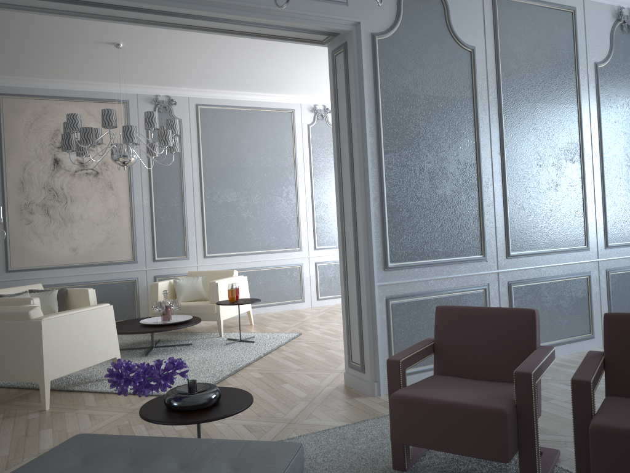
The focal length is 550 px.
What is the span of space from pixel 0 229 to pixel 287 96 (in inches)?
142

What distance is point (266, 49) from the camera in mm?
5190

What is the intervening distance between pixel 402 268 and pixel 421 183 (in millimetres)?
557

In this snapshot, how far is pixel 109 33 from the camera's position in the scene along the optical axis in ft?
15.0

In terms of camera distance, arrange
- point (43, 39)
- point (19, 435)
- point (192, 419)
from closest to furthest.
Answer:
point (192, 419) → point (19, 435) → point (43, 39)

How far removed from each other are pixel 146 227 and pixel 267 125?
1.98 metres

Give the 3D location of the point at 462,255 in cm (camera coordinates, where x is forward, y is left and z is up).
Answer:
(357, -97, -19)

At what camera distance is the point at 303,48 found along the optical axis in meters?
5.21

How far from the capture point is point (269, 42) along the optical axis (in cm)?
501

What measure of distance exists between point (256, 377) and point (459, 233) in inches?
67.4

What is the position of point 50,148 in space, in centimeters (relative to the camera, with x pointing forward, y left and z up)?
(580, 281, 84)

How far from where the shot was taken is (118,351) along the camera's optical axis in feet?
13.1

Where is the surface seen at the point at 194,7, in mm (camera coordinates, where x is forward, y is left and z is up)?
(2840, 626, 1144)

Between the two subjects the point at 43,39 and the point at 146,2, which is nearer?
the point at 146,2

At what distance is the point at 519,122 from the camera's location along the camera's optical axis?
12.6ft

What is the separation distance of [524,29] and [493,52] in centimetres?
37

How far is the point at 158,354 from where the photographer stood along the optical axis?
4697 mm

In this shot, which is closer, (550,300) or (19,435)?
(19,435)

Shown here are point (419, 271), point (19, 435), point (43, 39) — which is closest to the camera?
point (19, 435)

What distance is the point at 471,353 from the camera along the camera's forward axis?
240 centimetres

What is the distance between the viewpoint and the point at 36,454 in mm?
2639

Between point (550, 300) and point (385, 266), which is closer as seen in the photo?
point (385, 266)

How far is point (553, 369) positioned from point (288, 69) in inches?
155
